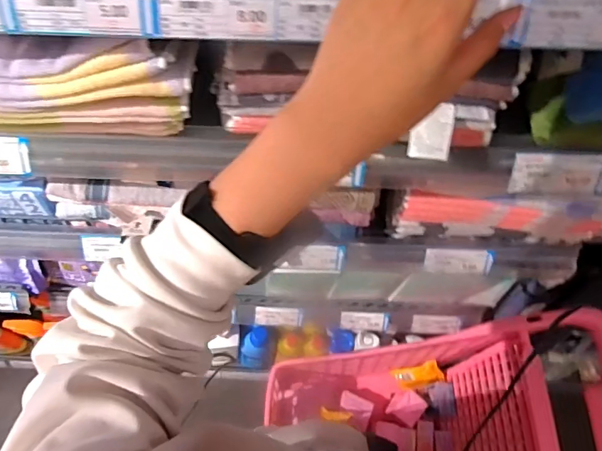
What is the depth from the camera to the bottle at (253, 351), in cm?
117.6
